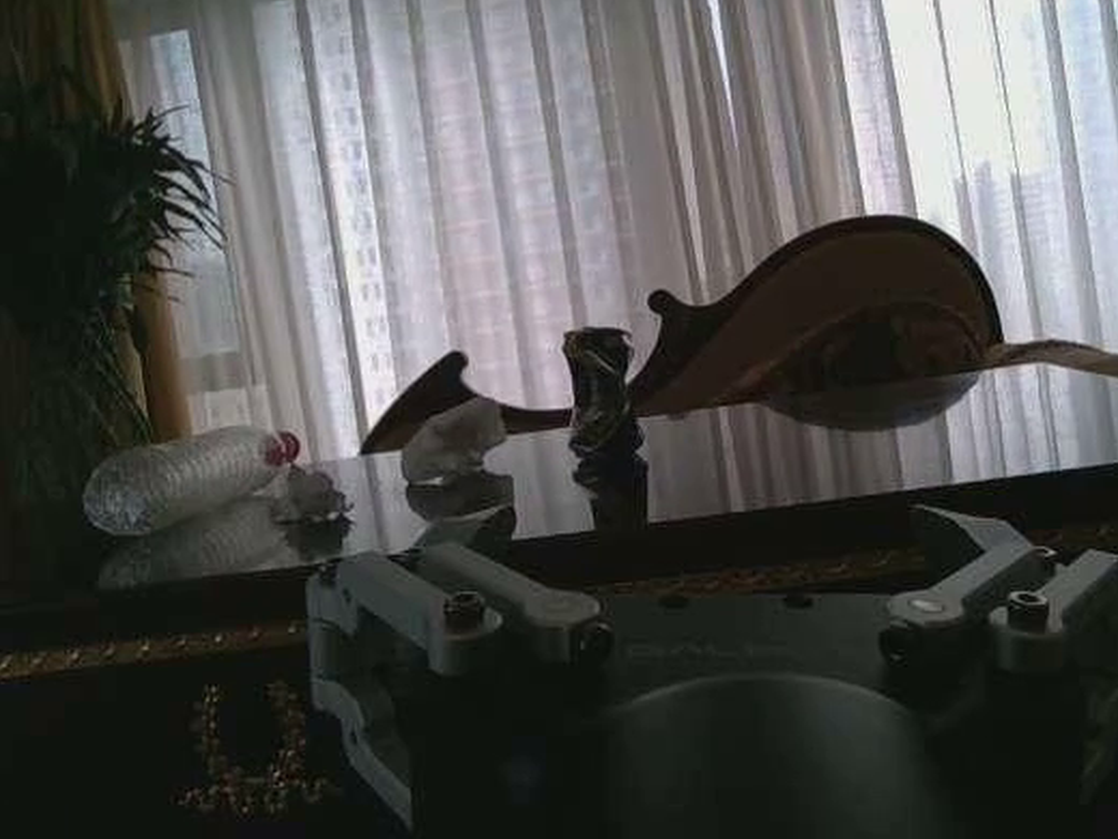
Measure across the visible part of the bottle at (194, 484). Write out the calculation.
Physical size ≈ 5.5 cm
Opposite edges: (179, 439), (203, 511)
Size in the image = √((203 − 179)² + (511 − 439)²) = 76 px
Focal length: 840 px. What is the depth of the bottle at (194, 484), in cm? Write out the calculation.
Depth = focal length × physical size / size in the image = 840 × 5.5 / 76 = 60.8 cm
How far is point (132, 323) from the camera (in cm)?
220.3
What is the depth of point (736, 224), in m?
2.644
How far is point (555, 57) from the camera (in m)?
2.663
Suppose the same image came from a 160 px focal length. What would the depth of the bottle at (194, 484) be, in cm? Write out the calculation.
Depth = focal length × physical size / size in the image = 160 × 5.5 / 76 = 11.6 cm
